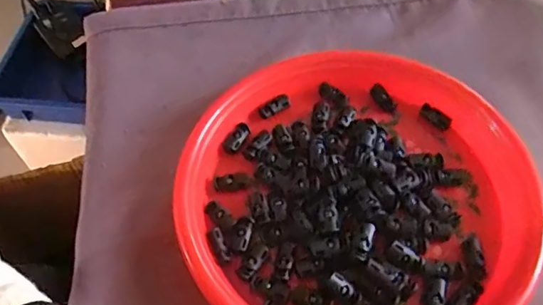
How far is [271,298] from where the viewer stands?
340 mm

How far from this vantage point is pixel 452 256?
0.36 meters

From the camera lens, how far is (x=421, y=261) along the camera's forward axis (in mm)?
349

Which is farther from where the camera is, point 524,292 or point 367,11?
point 367,11

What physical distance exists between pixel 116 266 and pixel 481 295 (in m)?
0.26

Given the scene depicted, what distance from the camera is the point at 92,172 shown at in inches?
15.84

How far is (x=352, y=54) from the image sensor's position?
43.6 cm

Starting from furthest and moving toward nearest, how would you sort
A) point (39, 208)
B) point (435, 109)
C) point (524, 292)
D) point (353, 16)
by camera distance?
point (39, 208) → point (353, 16) → point (435, 109) → point (524, 292)

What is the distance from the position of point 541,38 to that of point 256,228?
0.32 metres

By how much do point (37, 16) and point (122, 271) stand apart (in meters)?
0.69

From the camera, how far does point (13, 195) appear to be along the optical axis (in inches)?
27.17

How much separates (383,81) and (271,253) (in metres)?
0.18

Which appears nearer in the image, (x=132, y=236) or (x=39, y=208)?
(x=132, y=236)

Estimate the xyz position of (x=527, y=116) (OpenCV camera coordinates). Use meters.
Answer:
(0.220, -0.031, 0.435)

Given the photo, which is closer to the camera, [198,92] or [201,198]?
[201,198]

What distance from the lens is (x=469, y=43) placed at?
0.47m

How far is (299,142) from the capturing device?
407mm

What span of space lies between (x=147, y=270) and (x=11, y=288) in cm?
13.4

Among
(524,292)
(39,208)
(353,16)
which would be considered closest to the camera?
(524,292)

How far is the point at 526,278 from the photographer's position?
0.33 m

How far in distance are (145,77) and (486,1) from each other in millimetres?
334

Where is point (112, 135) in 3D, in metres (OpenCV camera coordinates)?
(-0.134, -0.015, 0.425)

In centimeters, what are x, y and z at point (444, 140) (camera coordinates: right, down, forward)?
(14.5, -1.0, 42.4)
